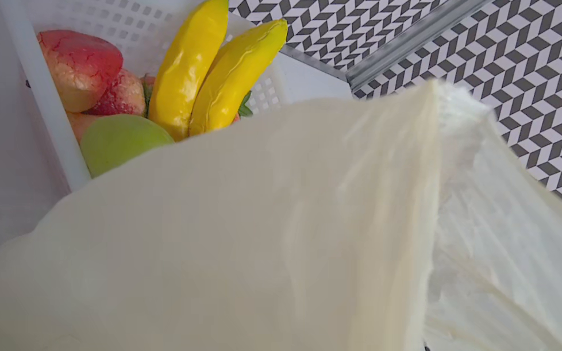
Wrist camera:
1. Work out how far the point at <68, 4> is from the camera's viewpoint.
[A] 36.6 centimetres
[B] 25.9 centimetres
A
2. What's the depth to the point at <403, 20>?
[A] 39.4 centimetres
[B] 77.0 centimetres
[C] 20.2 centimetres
B
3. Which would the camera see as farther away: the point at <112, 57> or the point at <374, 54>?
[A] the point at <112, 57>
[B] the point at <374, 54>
B
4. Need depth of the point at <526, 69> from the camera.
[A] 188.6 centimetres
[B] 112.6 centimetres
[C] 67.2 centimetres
C
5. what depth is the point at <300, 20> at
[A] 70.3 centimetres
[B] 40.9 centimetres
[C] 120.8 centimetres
A
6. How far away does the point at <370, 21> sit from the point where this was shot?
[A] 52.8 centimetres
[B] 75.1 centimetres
B
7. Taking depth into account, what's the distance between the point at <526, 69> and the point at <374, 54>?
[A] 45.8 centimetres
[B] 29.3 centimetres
B
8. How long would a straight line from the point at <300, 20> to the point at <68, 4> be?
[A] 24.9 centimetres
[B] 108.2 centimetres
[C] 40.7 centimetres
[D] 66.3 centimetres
C
